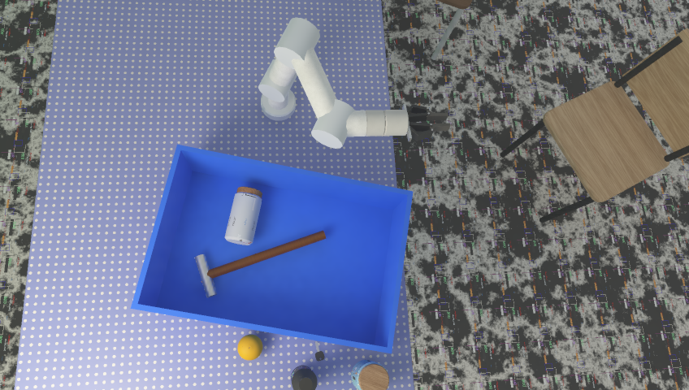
**I want to know how far the bottle at (303, 379) is from the camera. Answer in feet. No need to be exact.**
4ft

**I'd like the distance from the camera to the point at (282, 201). Answer in feet. No need to be exact.**
5ft

**Work out how far the jar at (370, 375) is from the camera's viewpoint. Answer in feet. No need to be exact.**
4ft

**Hey, which is nearer the camera, the point at (341, 300) or the point at (681, 42)?**
The point at (341, 300)

**the depth at the point at (358, 1)? Answer in feet. No need to be exact.**
5ft

**I'd like to know the distance between the hammer at (249, 260) and the point at (681, 42). Answer in feet. No need to be exact.**
6ft

**depth of the hammer at (249, 260)
Answer in feet. No need to be exact.**
4ft

